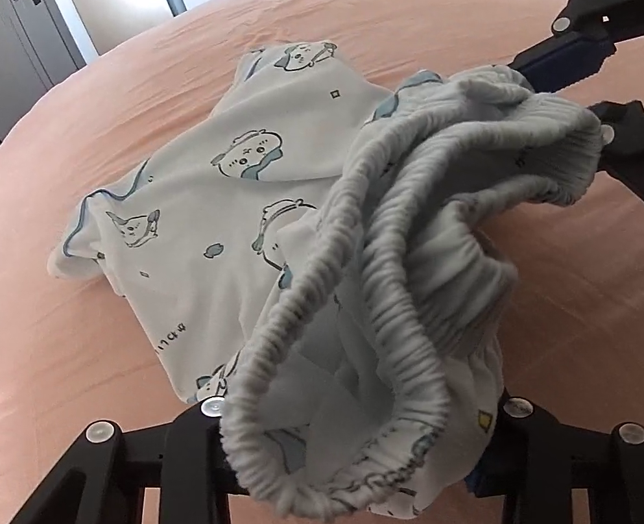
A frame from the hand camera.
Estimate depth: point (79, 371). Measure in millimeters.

That's 208 mm.

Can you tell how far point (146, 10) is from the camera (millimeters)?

Looks like 1592 mm.

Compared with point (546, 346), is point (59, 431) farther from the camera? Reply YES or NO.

YES.

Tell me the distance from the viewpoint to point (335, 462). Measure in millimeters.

It's roughly 77 mm from the lens.

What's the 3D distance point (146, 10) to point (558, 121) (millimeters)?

Approximately 2155 mm.

